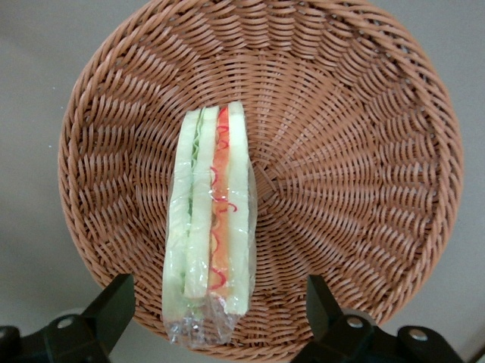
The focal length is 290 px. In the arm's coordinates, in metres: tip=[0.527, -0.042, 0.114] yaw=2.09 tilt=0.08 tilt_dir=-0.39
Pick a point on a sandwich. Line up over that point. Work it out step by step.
Sandwich: at (211, 228)
Where the gripper would land: (222, 279)
Offset right in the image: about -0.008 m
Offset up in the image: about 0.025 m
Image right, in the arm's axes = (cos(yaw), sin(yaw)) = (cos(2.09), sin(2.09)) = (-0.496, 0.868)
Image up, in the arm's axes = (-sin(yaw), cos(yaw)) = (-0.868, -0.496)
Move = offset right * image right + offset up * image up = -0.008 * (-0.496, 0.868) + 0.025 * (-0.868, -0.496) = (-0.018, -0.019) m
New position = tip + move = (0.527, -0.042) + (-0.018, -0.019) = (0.509, -0.061) m
Distance to move = sqrt((-0.018)^2 + (-0.019)^2) = 0.026 m
Lined up to begin with (within 0.02 m)? 0.026 >= 0.02, so no
